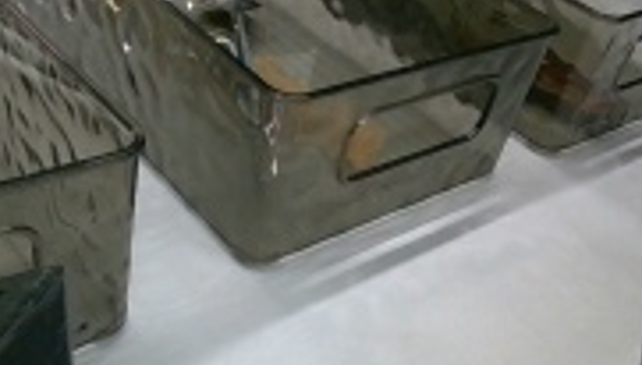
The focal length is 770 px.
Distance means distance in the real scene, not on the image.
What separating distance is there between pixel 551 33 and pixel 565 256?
0.310 feet

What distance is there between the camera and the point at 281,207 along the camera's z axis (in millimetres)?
278

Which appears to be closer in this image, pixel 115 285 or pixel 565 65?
pixel 115 285

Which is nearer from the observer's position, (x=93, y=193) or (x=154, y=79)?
(x=93, y=193)

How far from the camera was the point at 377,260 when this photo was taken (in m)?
0.311

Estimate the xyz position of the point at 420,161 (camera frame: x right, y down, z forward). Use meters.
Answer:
(0.041, -0.008, 0.322)

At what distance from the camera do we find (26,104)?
0.273 meters

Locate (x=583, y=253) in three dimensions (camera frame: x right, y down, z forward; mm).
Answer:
(115, 32, 340)

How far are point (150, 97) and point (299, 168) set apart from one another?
3.11 inches

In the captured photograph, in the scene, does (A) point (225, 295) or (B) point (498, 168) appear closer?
(A) point (225, 295)

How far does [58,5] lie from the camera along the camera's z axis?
1.160 feet

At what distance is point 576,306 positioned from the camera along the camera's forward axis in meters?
0.310

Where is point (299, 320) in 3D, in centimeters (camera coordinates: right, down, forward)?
(-0.8, 5.0, 27.5)

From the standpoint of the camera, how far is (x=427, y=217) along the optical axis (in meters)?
0.338

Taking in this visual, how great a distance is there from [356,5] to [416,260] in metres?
0.170

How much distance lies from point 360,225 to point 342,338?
0.200 feet

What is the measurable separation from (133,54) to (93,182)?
120 mm

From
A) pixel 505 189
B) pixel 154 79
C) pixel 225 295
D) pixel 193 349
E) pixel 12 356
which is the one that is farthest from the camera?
pixel 505 189

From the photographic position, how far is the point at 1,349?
0.249 feet

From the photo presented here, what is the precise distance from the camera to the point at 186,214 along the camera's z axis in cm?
31.0

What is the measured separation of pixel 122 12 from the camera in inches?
12.18

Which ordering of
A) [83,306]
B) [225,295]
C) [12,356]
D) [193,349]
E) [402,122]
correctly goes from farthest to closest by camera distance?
[402,122] → [225,295] → [193,349] → [83,306] → [12,356]

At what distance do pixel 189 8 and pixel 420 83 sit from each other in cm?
21.2
